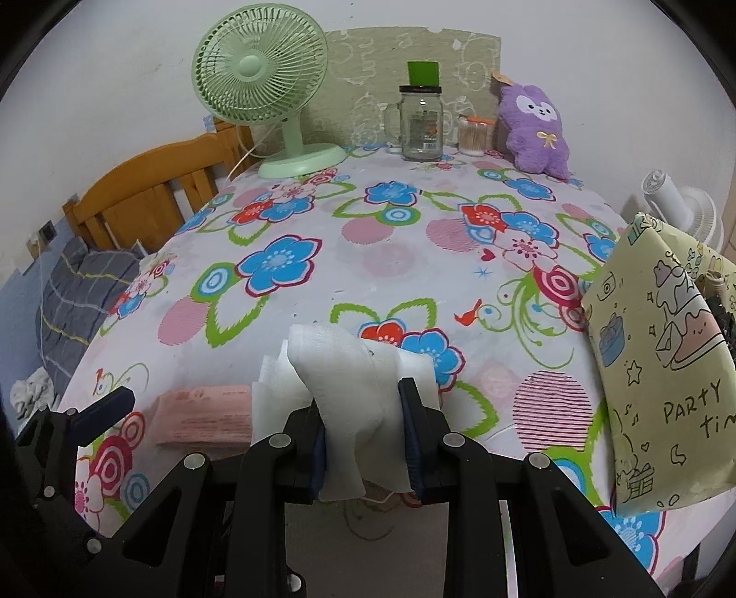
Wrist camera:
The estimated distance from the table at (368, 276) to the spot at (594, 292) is 7.0 in.
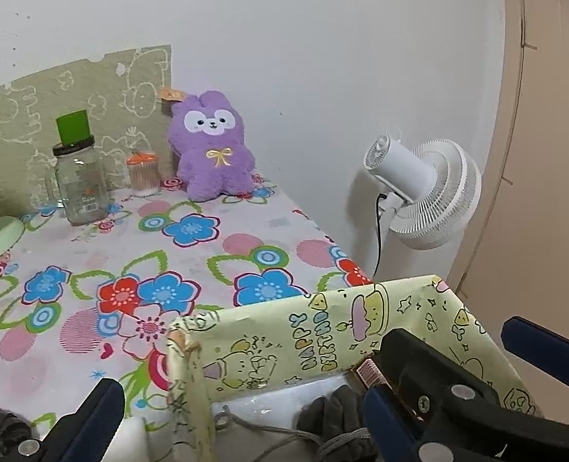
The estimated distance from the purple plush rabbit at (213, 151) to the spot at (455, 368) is 19.7 in.
